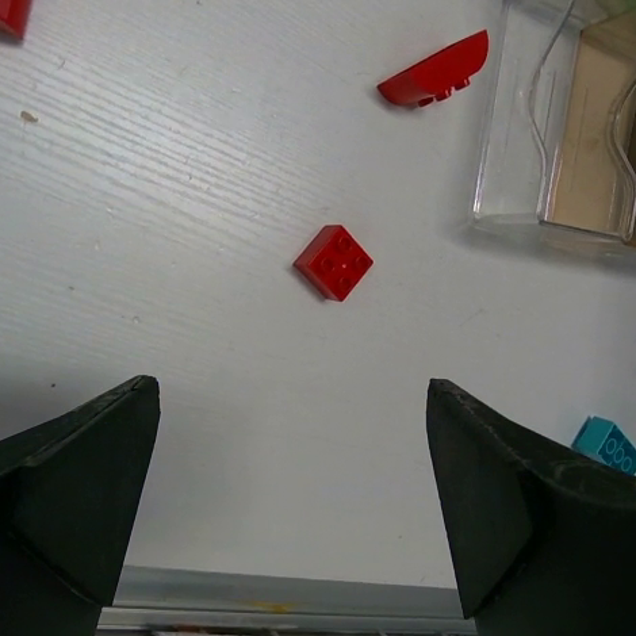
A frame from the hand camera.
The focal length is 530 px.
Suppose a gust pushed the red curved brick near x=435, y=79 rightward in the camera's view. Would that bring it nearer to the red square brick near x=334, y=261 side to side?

No

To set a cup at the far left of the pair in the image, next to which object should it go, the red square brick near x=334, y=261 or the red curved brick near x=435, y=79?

The red square brick

